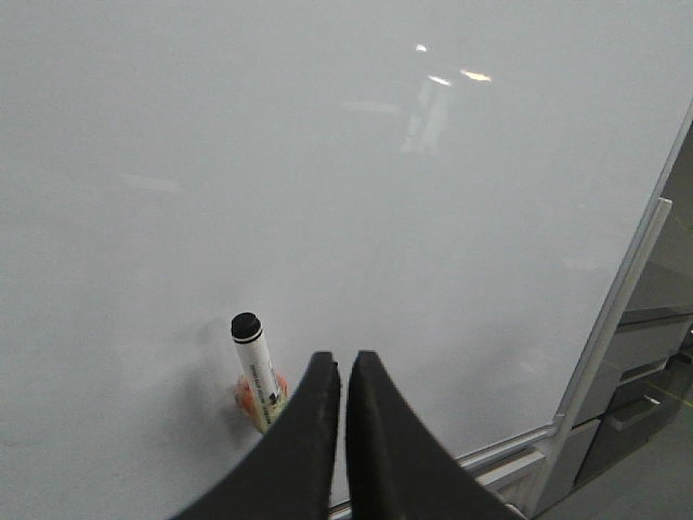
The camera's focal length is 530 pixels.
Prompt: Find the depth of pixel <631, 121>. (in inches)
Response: About 19.0 inches from the camera.

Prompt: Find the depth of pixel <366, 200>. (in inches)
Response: About 12.3 inches from the camera.

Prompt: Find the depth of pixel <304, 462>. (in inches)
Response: About 2.9 inches from the camera.

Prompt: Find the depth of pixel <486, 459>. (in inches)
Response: About 22.8 inches from the camera.

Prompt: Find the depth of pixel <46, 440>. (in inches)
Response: About 9.3 inches from the camera.

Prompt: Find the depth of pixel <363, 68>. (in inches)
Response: About 10.7 inches from the camera.

